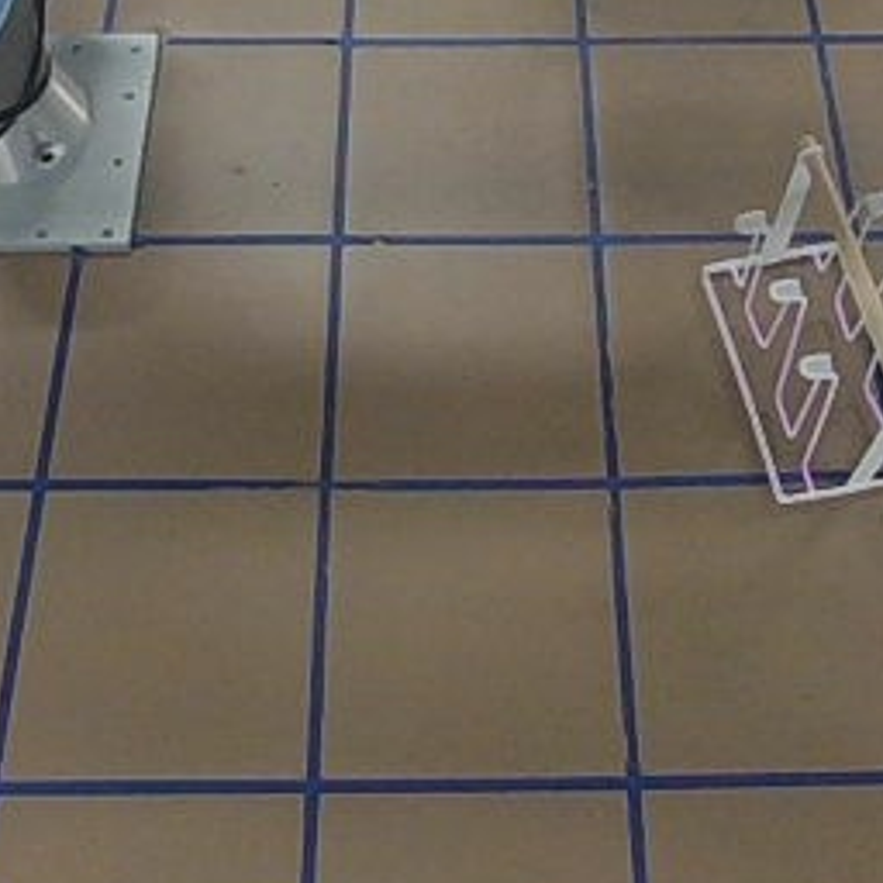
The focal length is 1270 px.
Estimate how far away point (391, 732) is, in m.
0.964
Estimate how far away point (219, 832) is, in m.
0.929
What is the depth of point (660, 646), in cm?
99.7
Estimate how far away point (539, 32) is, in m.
1.304
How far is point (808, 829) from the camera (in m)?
0.928
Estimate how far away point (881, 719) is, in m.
0.966
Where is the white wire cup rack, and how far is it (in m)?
(808, 315), 1.140 m
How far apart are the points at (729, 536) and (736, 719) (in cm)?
14.5
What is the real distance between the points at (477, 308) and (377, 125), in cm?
22.8
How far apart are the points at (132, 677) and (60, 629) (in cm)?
7.2
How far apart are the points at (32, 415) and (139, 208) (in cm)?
22.1
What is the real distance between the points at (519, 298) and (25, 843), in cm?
58.7
